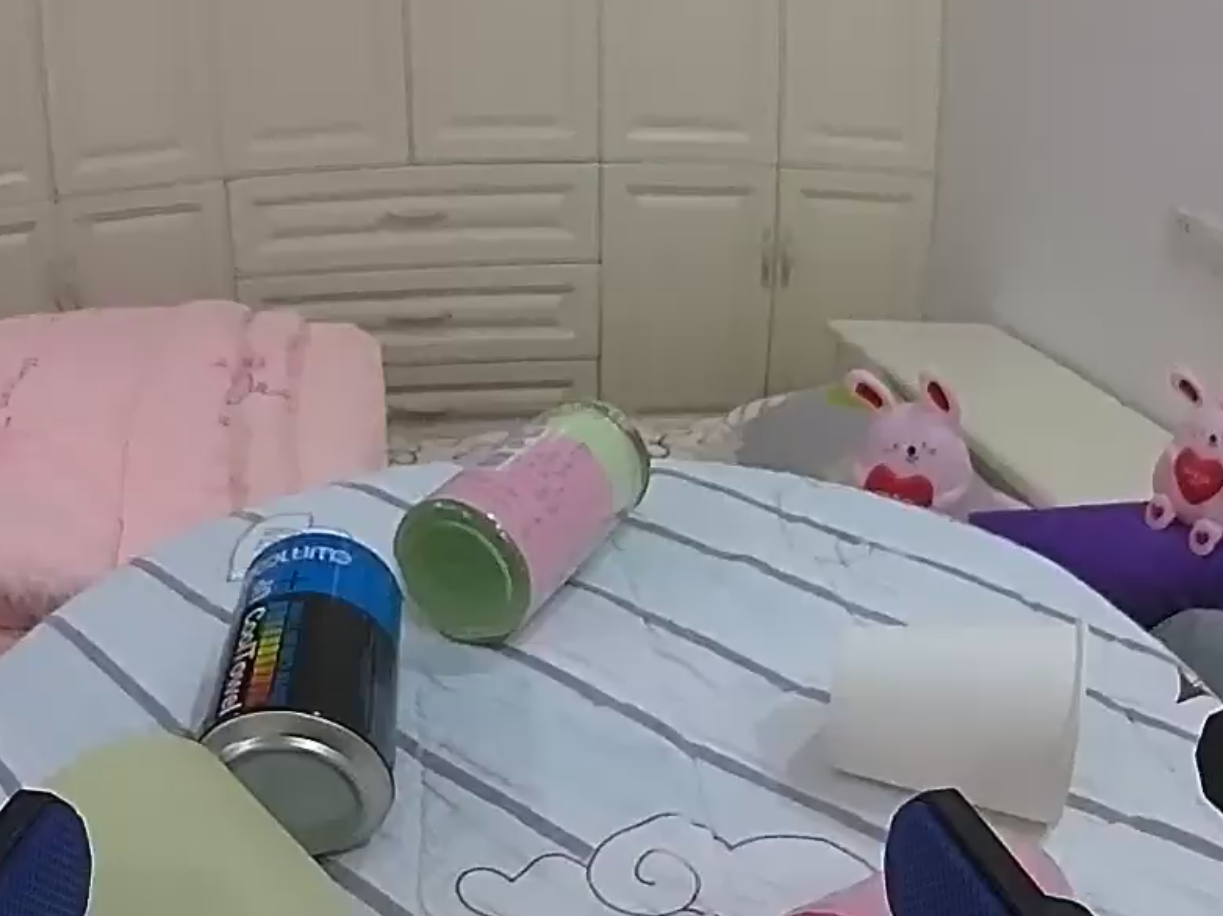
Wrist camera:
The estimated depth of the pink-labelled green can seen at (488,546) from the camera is 38.4 cm.
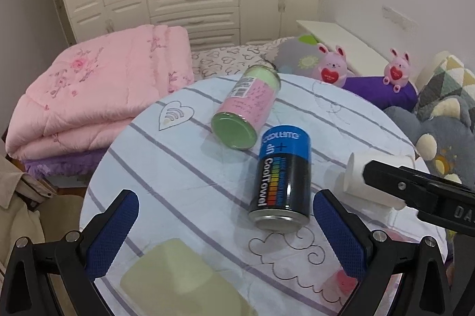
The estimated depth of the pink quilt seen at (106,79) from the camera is 77.8 cm.
